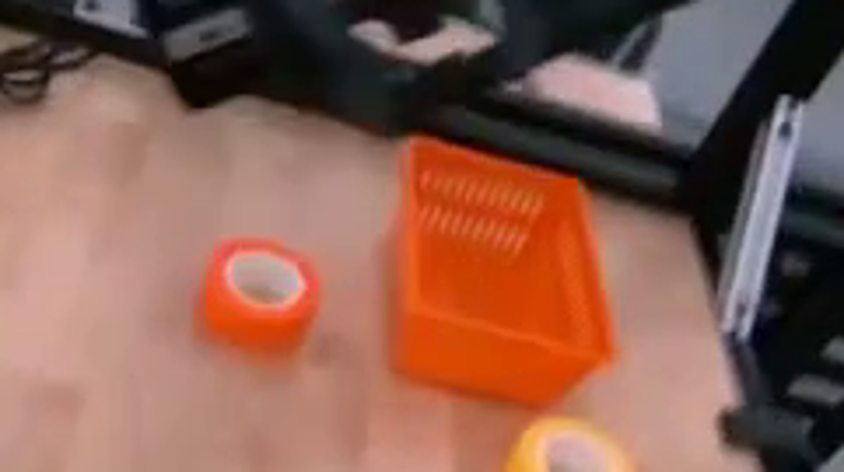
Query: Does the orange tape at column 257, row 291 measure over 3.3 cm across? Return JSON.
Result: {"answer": true}
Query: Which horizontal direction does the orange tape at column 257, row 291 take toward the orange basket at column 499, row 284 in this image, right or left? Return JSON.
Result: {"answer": "right"}
